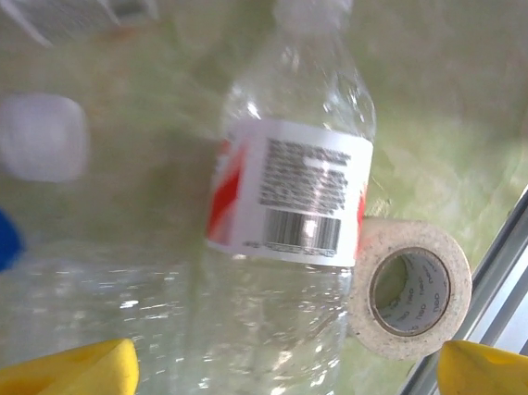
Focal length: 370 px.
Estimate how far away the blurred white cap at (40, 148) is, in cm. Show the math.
True size ≈ 3.1 cm
Opposite edges: (40, 93), (40, 180)
Size in pixels = 180 − 93 = 87 px
Distance = focal length × true size ÷ size in pixels = 370 × 3.1 ÷ 87 = 13.2 cm
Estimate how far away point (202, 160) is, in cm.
18.0
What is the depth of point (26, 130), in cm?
12.2
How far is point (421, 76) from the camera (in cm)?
20.2
